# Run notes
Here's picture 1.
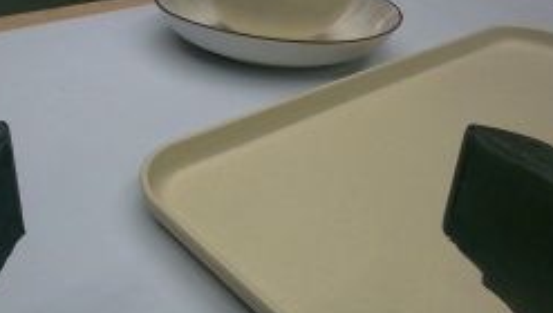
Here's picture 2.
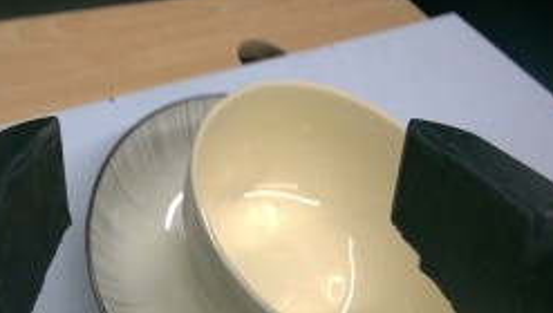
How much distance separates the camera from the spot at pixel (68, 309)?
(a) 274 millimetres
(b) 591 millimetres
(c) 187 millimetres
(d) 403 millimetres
(c) 187 millimetres
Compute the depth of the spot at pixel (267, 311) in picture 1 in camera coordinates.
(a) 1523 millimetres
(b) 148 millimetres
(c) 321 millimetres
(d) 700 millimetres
(b) 148 millimetres
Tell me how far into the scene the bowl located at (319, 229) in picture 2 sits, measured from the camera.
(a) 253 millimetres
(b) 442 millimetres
(a) 253 millimetres
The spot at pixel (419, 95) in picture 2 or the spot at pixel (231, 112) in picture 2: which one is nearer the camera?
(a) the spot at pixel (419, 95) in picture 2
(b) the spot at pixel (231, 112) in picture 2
(b) the spot at pixel (231, 112) in picture 2
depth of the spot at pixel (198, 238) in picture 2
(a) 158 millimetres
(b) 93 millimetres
(a) 158 millimetres
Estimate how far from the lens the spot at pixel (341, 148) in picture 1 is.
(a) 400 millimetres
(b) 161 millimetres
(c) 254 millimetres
(c) 254 millimetres
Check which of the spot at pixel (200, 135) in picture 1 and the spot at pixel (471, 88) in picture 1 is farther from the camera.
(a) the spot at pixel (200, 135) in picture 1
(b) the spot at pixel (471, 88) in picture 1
(b) the spot at pixel (471, 88) in picture 1
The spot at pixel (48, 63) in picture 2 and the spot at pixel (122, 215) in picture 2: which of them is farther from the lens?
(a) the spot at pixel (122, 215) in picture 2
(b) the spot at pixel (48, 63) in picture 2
(b) the spot at pixel (48, 63) in picture 2
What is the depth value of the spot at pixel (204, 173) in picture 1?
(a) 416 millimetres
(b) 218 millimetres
(b) 218 millimetres
